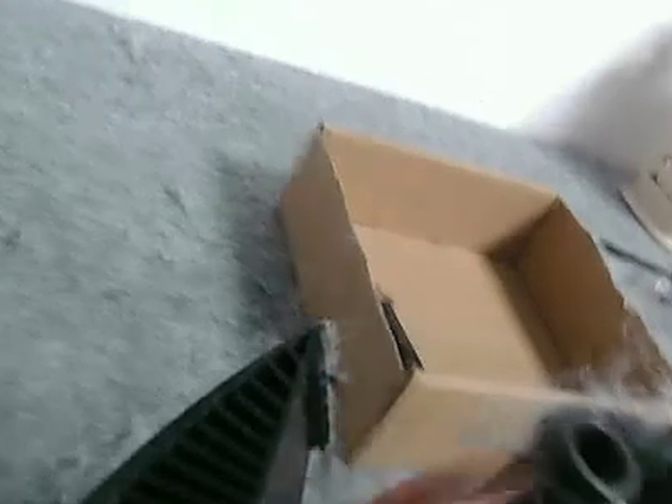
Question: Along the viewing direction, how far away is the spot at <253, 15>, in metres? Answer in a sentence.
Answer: The estimated depth of the spot at <253, 15> from the camera is 0.479 m.

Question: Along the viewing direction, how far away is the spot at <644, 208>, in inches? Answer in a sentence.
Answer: The distance from the camera to the spot at <644, 208> is 23.7 in.

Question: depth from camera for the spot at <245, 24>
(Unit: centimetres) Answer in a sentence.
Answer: The distance between the lens and the spot at <245, 24> is 48.2 cm.

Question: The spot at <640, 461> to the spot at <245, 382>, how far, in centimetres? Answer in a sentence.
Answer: A straight line from the spot at <640, 461> to the spot at <245, 382> would be 7.8 cm long.

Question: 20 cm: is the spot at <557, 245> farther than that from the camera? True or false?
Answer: True.

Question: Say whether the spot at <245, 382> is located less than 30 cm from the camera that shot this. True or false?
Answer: True.

